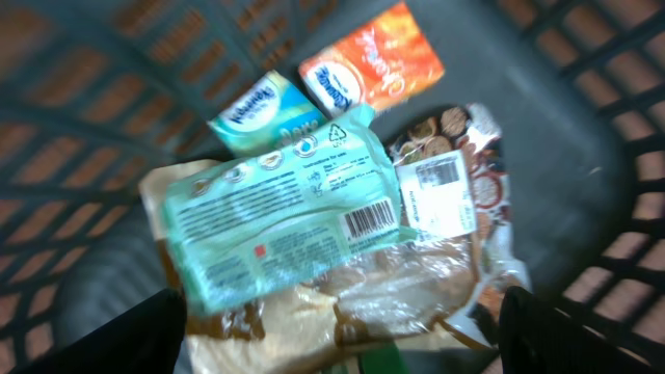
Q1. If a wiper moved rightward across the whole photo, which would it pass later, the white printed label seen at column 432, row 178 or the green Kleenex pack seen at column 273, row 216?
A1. the white printed label

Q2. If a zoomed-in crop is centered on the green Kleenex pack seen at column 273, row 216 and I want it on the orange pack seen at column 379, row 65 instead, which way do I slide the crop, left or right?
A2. right

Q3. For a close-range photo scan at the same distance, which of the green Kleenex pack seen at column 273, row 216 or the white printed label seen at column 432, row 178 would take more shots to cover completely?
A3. the green Kleenex pack

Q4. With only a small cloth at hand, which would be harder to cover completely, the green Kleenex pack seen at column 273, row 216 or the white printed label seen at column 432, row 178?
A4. the green Kleenex pack

